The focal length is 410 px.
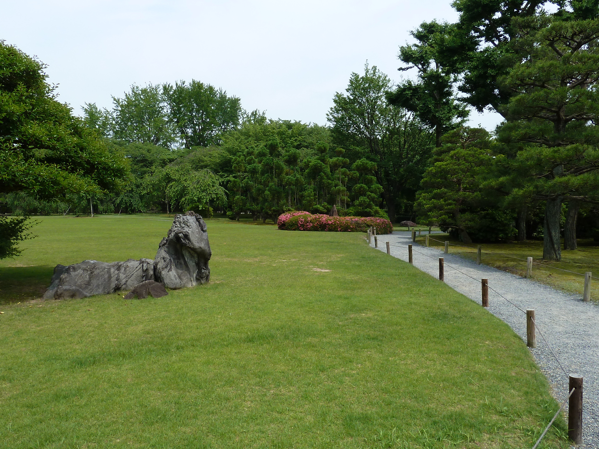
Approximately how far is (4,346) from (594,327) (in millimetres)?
9698

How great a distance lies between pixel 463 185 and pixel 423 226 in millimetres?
15562

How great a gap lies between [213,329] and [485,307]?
5479 millimetres

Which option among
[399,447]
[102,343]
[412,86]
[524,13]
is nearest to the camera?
[399,447]

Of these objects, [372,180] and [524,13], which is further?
[372,180]

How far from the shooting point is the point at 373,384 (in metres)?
4.75

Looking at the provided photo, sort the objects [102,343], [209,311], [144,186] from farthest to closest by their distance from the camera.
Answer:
[144,186], [209,311], [102,343]

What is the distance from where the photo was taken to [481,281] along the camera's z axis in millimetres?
8752

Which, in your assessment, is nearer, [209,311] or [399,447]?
[399,447]

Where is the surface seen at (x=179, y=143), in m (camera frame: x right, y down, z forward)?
(-19.03, -12.92, 68.12)

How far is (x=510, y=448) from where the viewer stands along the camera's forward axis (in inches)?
138

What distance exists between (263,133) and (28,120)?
139ft

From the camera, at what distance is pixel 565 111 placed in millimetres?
13526

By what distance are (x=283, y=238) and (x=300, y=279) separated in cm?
1129

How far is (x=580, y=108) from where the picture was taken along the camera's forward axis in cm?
1299

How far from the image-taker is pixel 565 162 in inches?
507

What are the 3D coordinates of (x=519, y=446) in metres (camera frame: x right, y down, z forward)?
(1.97, 1.99, 3.54)

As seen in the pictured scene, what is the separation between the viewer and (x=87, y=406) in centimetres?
442

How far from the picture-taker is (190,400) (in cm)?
446

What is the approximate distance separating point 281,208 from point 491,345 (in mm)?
31010

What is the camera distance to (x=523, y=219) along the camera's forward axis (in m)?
21.8

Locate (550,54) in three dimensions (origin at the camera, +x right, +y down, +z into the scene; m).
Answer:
(8.91, -6.03, 14.30)

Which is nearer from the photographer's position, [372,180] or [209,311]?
[209,311]
